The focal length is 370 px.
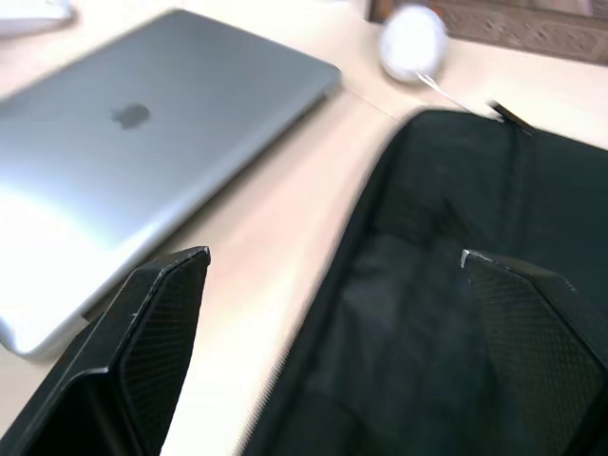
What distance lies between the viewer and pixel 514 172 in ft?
0.90

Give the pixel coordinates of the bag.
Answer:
(446, 305)

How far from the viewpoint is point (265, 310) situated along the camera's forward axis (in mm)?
217

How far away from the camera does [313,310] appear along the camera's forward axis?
0.698 feet

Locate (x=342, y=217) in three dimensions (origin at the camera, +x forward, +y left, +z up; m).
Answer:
(0.259, -0.027, 0.006)

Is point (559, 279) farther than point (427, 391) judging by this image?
No

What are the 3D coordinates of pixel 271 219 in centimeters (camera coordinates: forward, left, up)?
(25.7, 2.2, 0.5)

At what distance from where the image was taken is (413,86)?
354 millimetres

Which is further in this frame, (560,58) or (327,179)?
(560,58)

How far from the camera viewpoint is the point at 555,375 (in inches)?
2.62

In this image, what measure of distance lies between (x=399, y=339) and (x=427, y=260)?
2.13 inches

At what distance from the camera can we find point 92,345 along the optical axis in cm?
6.1

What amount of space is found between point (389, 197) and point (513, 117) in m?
0.15

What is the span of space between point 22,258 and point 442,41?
0.39 m

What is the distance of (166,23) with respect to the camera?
15.07 inches

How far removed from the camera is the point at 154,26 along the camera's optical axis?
0.38 m

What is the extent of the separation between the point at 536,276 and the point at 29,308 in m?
0.24

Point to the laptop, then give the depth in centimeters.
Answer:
(142, 142), 27.6 centimeters

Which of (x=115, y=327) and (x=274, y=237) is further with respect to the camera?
(x=274, y=237)
